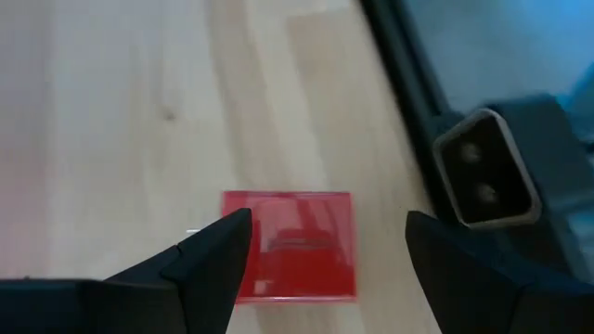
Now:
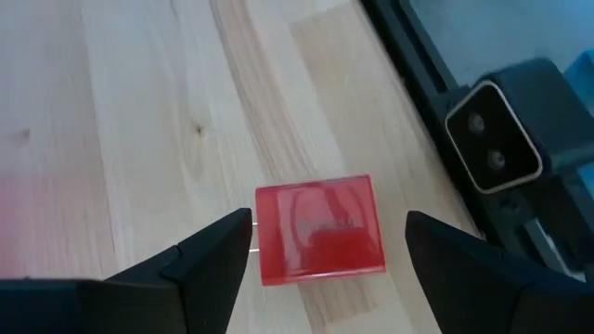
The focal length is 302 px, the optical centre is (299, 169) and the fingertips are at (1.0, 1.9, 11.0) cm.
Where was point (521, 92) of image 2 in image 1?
[523, 127]
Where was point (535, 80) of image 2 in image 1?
[537, 116]
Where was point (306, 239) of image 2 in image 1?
[271, 256]
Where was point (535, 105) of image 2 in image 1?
[536, 143]
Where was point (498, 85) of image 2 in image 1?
[502, 117]
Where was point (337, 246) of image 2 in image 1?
[305, 266]
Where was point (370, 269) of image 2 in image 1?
[340, 297]
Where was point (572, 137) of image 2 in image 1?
[568, 183]
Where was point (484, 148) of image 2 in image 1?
[475, 180]
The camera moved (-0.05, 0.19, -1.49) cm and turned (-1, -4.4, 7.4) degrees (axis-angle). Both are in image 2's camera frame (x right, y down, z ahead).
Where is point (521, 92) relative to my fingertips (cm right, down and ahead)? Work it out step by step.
Same point in image 1: (523, 127)
Lens distortion: small
Corrected for the turn = (523, 127) rotated by (1, 4.4, -7.4) degrees = (554, 87)
Parallax in x = 554 - 521 = 33 px
Pixels from centre = 554 - 299 = 255 px
Depth = (focal length · move right - pixels from centre · move ahead) / parallax = (302 · (-0.05) - 255 · (-1.49)) / 33 = (-15.1 - (-379.95)) / 33 = 364.85 / 33 = 11.1 cm
Right of the camera ≈ 8.3 cm
Down from the camera ≈ -2.9 cm
From the fingertips = (right, down, depth) - fingertips = (8.3, -2.9, 11.1) - (1.0, 1.9, 11.0) = (7.3, -4.8, 0.1) cm
Between the fingers? no
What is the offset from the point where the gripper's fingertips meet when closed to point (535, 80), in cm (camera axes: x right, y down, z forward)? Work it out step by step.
Same point in image 1: (537, 116)
Lens distortion: small
Corrected for the turn = (537, 116) rotated by (1, 4.4, -7.4) degrees = (568, 73)
Parallax in x = 568 - 535 = 33 px
Pixels from centre = 568 - 299 = 269 px
Depth = (focal length · move right - pixels from centre · move ahead) / parallax = (302 · (-0.05) - 269 · (-1.49)) / 33 = (-15.1 - (-400.81)) / 33 = 385.71 / 33 = 11.7 cm
Right of the camera ≈ 9.3 cm
Down from the camera ≈ -3.5 cm
From the fingertips = (right, down, depth) - fingertips = (9.3, -3.5, 11.7) - (1.0, 1.9, 11.0) = (8.3, -5.4, 0.7) cm
Between the fingers? no
